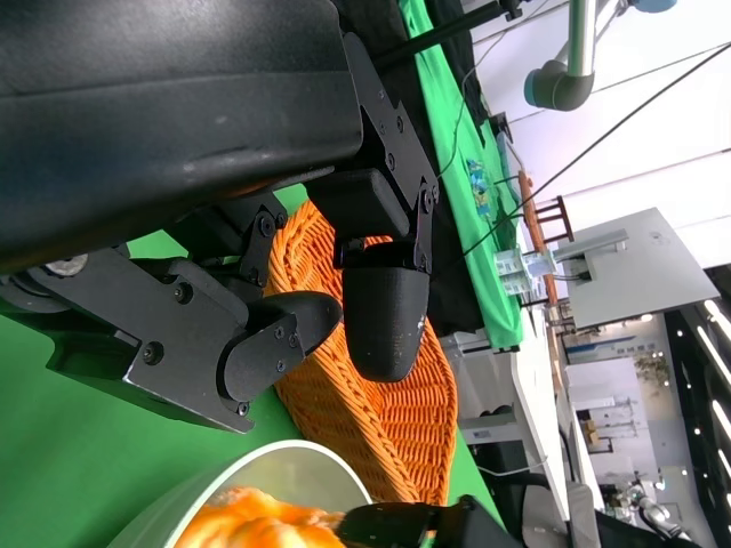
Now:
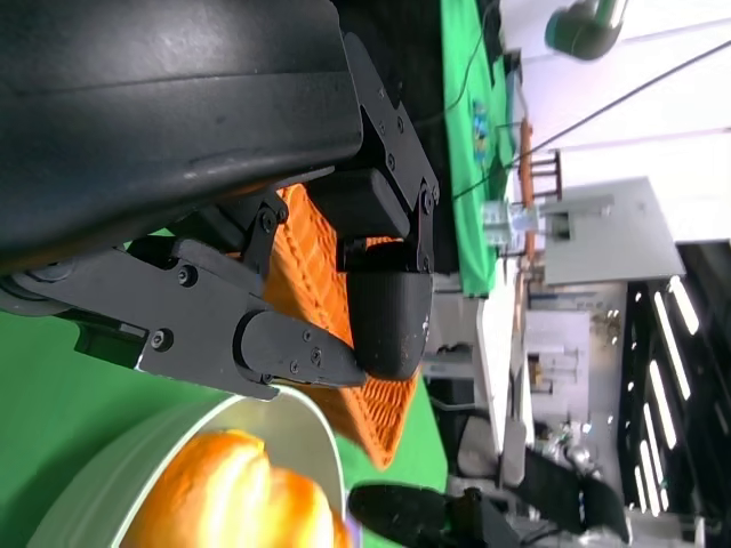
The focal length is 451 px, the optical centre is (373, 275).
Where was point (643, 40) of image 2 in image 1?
[616, 85]
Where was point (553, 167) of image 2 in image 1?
[558, 211]
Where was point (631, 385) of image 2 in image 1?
[697, 431]
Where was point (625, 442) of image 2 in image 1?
[708, 496]
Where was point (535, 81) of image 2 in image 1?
[524, 138]
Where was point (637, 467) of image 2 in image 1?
[729, 525]
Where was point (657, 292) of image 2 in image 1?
[699, 326]
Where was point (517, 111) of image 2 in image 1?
[513, 166]
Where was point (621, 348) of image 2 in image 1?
[676, 392]
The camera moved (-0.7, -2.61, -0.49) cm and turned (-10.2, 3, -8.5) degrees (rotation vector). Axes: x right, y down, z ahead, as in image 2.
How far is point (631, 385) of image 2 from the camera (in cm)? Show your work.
Same point in image 1: (697, 431)
Lens distortion: small
Without the rotation = (697, 431) rotated by (10.2, -3, 8.5) degrees = (629, 382)
Shift in y = 382 - 385 = -3 px, too small to triangulate
Depth: about 502.2 cm
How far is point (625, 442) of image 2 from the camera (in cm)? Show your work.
Same point in image 1: (708, 496)
Lens distortion: small
Without the rotation = (708, 496) rotated by (10.2, -3, 8.5) degrees = (624, 438)
Shift in y = 438 - 442 = -4 px, too small to triangulate
Depth: about 503.1 cm
